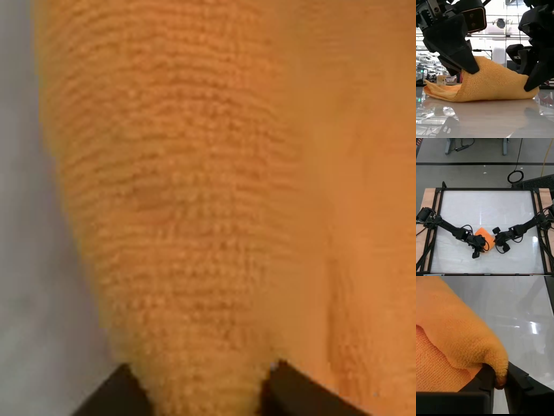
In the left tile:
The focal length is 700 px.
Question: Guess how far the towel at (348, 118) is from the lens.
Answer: 14.7 centimetres

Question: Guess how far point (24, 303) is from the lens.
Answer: 12.7 centimetres

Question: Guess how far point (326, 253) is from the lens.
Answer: 12.7 centimetres

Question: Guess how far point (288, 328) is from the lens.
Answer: 10.3 centimetres

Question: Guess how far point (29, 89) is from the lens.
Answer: 14.7 centimetres

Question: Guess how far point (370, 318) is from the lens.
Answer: 13.1 centimetres

